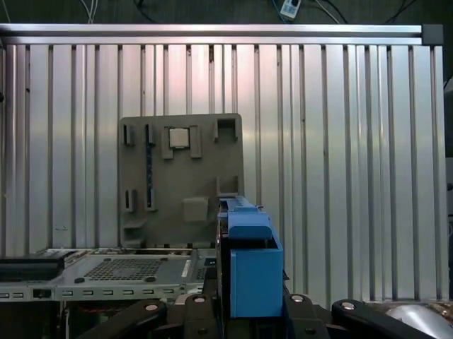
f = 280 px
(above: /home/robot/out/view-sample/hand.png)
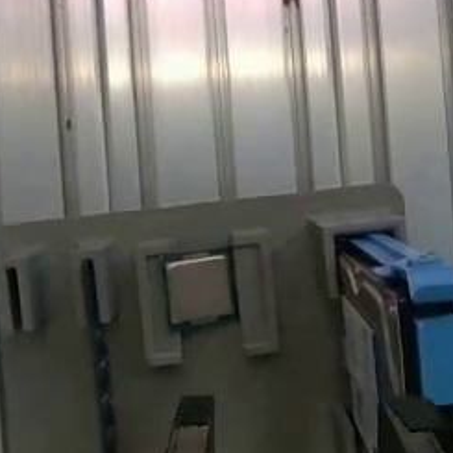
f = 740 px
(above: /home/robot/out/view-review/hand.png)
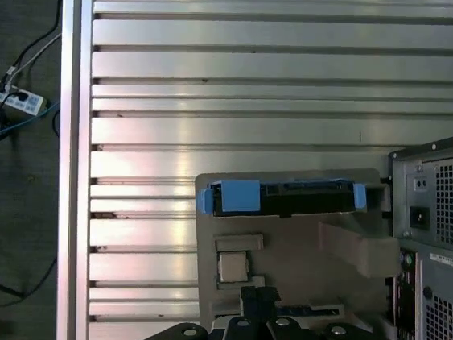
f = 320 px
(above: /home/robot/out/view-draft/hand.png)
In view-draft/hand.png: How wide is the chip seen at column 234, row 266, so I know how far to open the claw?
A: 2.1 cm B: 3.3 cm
B
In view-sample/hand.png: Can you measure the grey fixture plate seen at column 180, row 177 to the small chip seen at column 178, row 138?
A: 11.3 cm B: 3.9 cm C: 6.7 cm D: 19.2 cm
C
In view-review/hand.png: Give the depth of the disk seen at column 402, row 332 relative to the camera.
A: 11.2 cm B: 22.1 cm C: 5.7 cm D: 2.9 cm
B
